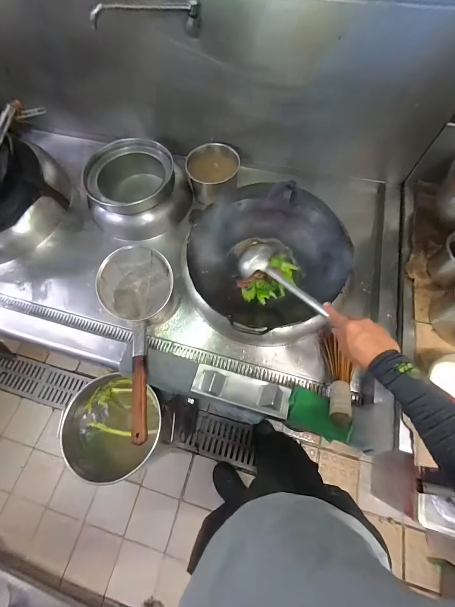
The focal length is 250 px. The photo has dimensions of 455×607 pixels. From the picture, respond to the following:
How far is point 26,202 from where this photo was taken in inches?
36.18

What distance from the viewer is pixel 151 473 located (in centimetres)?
124.9

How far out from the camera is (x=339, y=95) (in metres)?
0.907

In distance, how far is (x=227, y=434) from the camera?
4.345 ft

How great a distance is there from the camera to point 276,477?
1196 mm

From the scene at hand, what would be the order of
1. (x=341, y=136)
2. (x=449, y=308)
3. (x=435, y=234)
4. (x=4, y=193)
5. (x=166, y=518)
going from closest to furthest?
1. (x=449, y=308)
2. (x=435, y=234)
3. (x=4, y=193)
4. (x=341, y=136)
5. (x=166, y=518)

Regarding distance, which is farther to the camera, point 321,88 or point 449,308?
point 321,88

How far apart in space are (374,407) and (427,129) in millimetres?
856

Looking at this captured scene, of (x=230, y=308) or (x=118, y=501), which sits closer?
(x=230, y=308)

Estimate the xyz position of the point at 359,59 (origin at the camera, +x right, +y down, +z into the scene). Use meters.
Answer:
(0.424, -0.785, 0.816)

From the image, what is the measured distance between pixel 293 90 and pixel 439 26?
1.366ft

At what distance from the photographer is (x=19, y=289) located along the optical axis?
906mm

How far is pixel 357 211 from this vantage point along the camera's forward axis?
1009 millimetres

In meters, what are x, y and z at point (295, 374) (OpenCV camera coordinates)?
(0.199, 0.207, 0.746)

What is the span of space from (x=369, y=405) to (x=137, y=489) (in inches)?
46.08

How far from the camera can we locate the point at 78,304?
860mm

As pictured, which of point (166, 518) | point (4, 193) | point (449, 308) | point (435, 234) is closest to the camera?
point (449, 308)

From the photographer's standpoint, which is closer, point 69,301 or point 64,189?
point 69,301

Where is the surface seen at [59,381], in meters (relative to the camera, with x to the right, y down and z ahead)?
(-0.979, 0.453, 1.485)

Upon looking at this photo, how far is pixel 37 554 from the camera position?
113.8cm

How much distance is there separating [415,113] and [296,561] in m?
1.143

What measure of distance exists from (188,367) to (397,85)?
109.0 cm

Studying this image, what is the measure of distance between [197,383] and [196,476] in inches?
33.84
